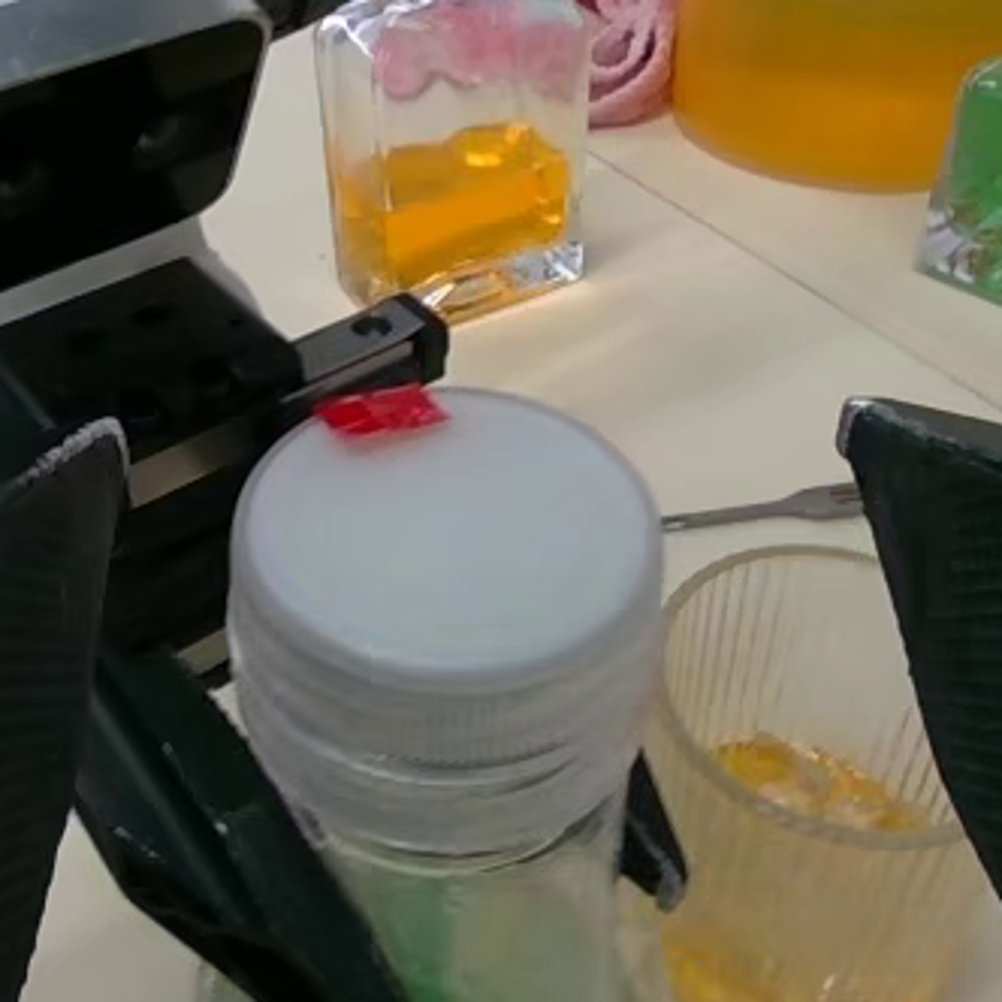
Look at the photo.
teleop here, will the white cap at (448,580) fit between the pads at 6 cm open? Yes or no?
Yes
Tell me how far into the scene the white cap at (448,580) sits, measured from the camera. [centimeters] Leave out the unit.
9.9
